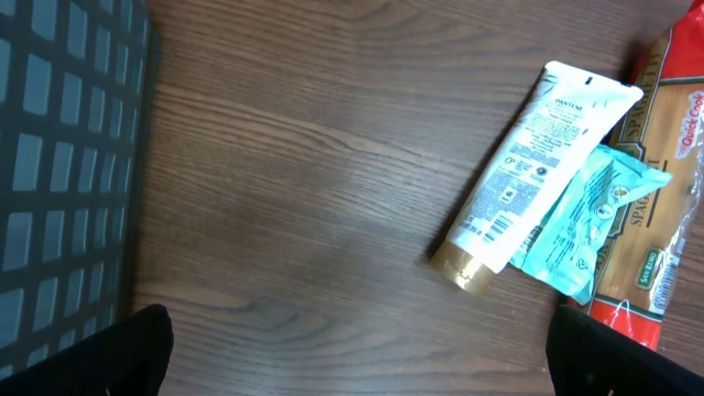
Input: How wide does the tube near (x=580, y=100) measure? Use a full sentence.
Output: The tube near (x=580, y=100) measures 0.062 m across.
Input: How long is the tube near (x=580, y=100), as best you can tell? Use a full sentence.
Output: The actual length of the tube near (x=580, y=100) is close to 0.208 m.
